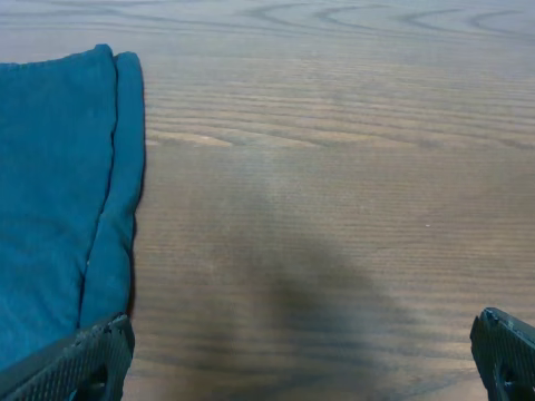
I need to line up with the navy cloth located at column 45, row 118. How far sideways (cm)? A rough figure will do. left: 22 centimeters
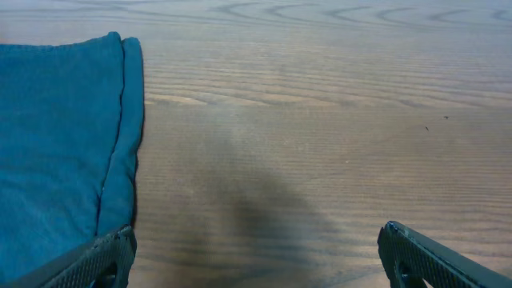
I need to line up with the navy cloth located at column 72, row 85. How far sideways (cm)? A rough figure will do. left: 22 centimeters
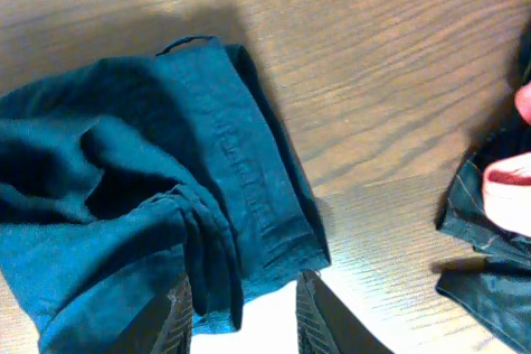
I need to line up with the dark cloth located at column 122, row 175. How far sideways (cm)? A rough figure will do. left: 10 centimeters
